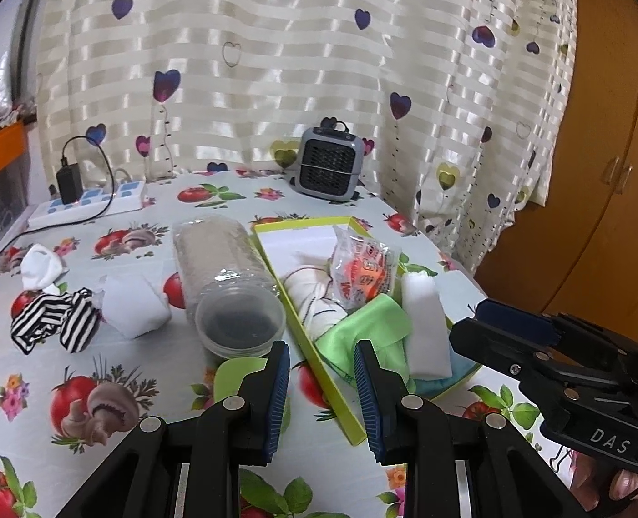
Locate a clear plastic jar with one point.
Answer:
(225, 282)

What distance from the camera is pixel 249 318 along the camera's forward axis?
0.660 feet

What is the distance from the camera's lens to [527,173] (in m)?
0.692

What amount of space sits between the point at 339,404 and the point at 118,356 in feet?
0.677

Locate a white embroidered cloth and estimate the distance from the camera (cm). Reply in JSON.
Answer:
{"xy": [316, 296], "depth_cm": 24.6}

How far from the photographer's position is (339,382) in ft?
0.750

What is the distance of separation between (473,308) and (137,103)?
2.204 feet

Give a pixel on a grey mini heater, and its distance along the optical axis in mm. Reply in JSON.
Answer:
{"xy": [327, 164], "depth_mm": 486}

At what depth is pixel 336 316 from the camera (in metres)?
0.238

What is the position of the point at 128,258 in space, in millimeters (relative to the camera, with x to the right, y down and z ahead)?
(-250, -5, 308)

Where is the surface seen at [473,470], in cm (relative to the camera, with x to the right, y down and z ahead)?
(4.4, 5.9, 5.3)

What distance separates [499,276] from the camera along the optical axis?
901 millimetres

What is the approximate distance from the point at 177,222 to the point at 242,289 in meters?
0.245

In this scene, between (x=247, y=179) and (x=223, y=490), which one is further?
(x=247, y=179)

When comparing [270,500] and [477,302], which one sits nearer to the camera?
[270,500]

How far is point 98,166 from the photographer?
0.426 meters

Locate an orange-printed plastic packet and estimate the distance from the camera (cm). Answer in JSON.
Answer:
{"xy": [363, 269], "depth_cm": 25.8}

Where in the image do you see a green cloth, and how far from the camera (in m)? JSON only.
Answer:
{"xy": [372, 328], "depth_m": 0.225}

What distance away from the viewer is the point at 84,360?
185mm

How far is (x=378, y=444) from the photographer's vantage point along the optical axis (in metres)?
0.066

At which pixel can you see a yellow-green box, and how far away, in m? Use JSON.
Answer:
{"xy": [336, 396], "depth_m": 0.194}

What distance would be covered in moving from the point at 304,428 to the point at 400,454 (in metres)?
0.157

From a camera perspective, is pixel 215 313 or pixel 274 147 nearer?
pixel 215 313
